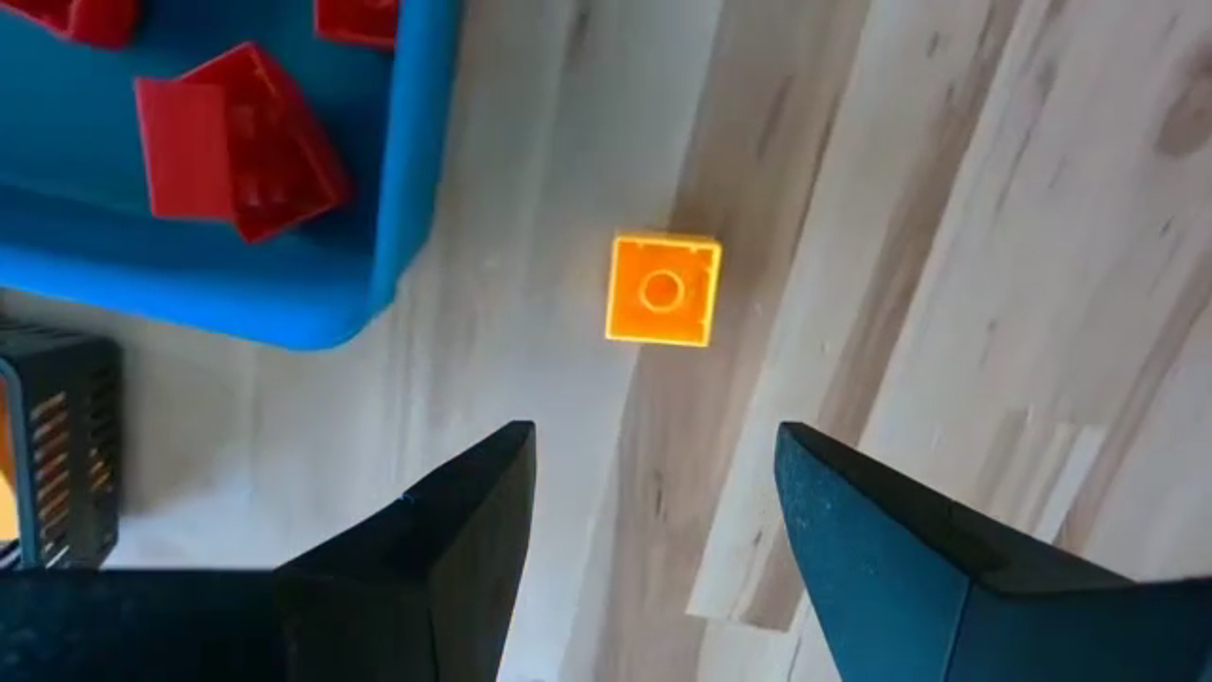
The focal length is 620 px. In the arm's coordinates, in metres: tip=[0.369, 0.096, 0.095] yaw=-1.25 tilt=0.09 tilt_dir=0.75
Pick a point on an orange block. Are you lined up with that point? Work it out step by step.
Orange block: pixel (661, 290)
Going straight down, the gripper lands at: (653, 333)
Error right in the image ≈ 0.002 m
Error up in the image ≈ 0.013 m
Image right, in the arm's axes = (cos(yaw), sin(yaw)) = (cos(-1.25), sin(-1.25)) = (0.315, -0.949)
Image up, in the arm's axes = (-sin(yaw), cos(yaw)) = (0.949, 0.315)
Move = error right × image right + error up × image up = 0.002 × (0.315, -0.949) + 0.013 × (0.949, 0.315) = (0.013, 0.002) m
Goal = tip + move = (0.369, 0.096) + (0.013, 0.002) = (0.382, 0.098) m
Distance to move = √(0.013² + 0.002²) = 0.013 m
Lined up (within 0.02 m)? 0.013 < 0.02, so yes
